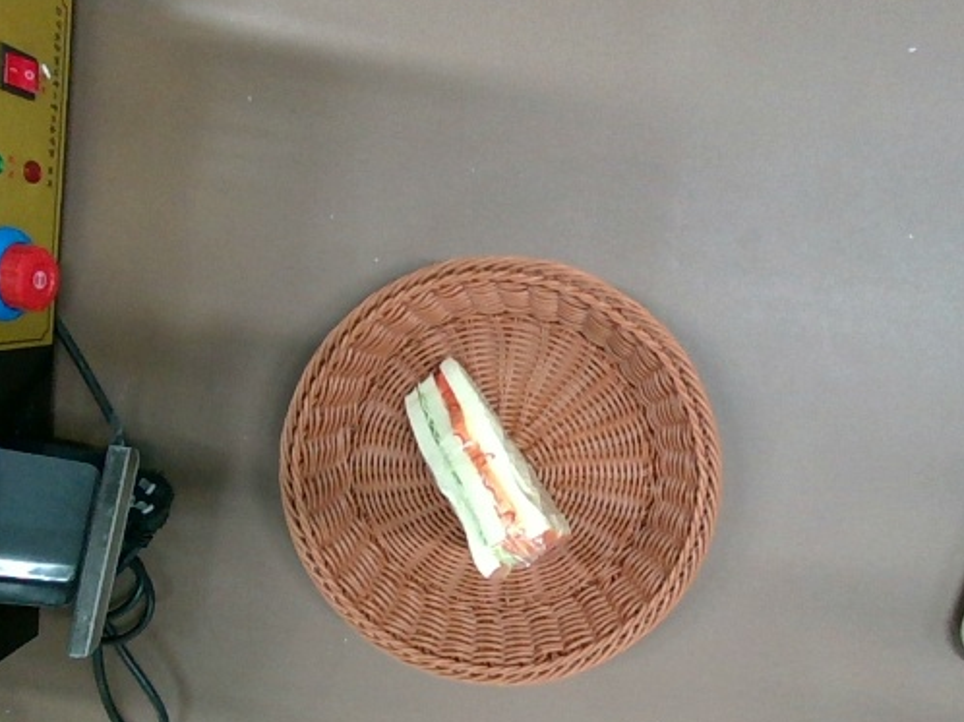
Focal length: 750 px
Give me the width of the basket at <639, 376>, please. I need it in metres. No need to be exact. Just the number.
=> 0.29
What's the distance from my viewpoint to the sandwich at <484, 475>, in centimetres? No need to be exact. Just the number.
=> 45
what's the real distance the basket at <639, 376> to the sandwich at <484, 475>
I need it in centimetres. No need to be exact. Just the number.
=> 14
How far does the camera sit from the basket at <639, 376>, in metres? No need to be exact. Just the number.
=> 0.51
